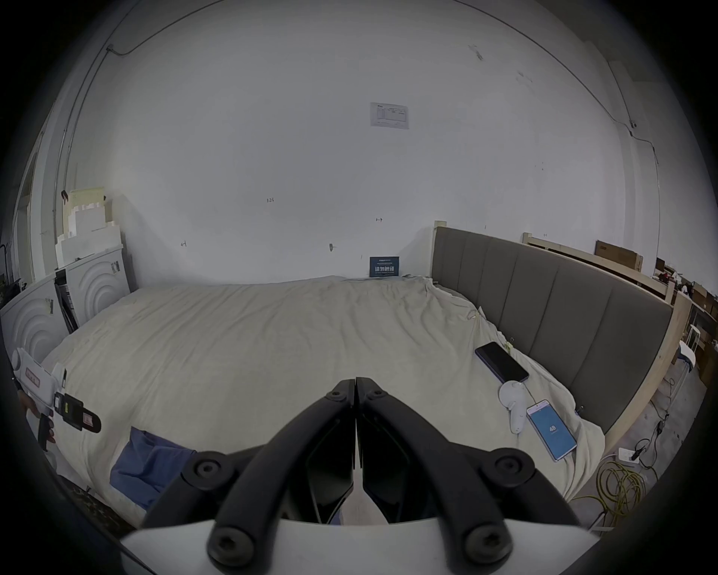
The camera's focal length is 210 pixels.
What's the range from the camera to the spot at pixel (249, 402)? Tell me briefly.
It's roughly 14.9 inches from the lens.
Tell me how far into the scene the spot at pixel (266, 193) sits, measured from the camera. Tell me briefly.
Roughly 41.0 inches from the viewpoint.
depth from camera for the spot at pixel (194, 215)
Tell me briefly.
The spot at pixel (194, 215) sits about 39.7 inches away.
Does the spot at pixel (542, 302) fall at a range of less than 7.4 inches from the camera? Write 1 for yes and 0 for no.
0
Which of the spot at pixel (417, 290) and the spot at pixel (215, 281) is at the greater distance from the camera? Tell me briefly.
The spot at pixel (215, 281) is the more distant one.
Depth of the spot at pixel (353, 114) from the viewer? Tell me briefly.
Roughly 37.0 inches from the viewpoint.
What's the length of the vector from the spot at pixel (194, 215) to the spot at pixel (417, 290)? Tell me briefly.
Around 54.2 inches.
